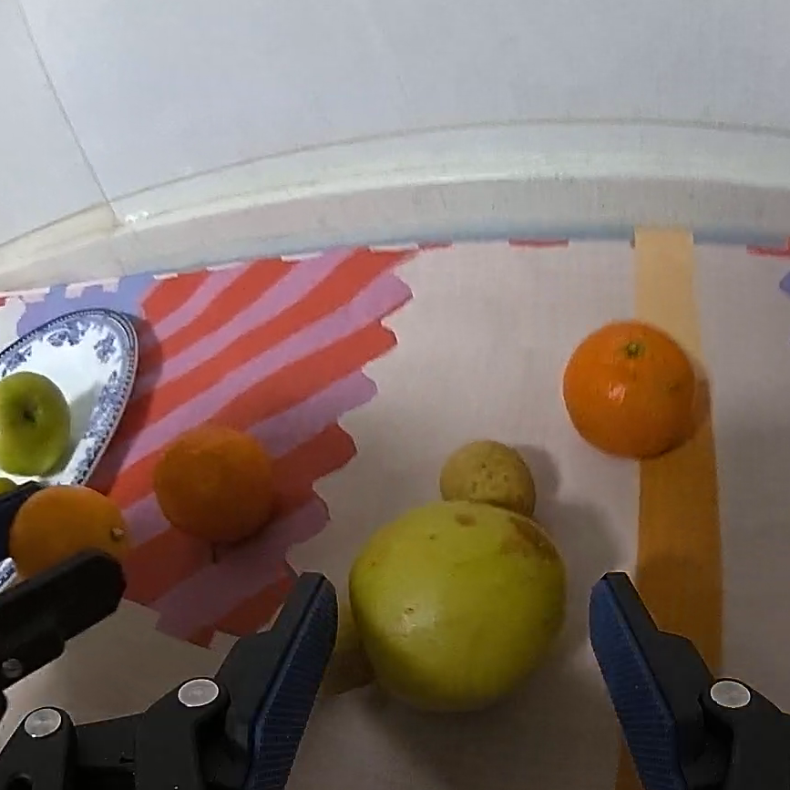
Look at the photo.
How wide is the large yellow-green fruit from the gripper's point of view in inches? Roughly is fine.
2 inches
